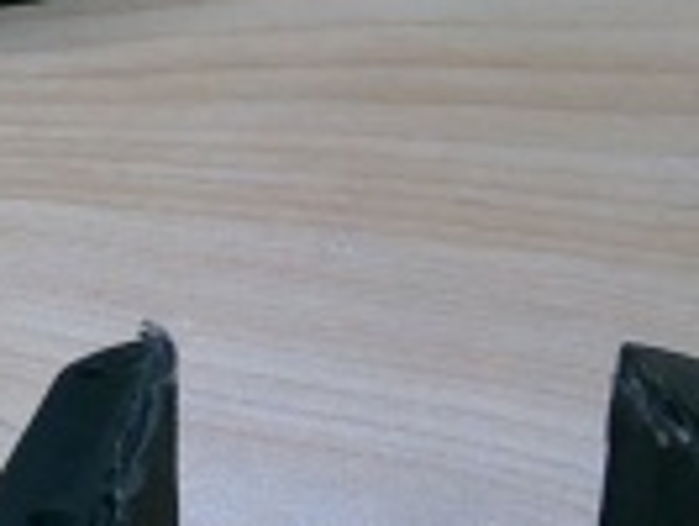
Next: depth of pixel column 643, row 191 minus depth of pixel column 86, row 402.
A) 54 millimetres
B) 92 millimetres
B
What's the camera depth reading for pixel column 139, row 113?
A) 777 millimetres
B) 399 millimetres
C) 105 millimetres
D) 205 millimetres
D
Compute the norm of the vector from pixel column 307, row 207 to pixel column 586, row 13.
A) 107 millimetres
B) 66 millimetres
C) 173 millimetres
B
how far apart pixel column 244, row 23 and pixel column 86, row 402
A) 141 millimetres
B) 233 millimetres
A
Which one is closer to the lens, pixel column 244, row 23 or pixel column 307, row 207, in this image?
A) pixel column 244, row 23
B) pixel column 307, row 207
B
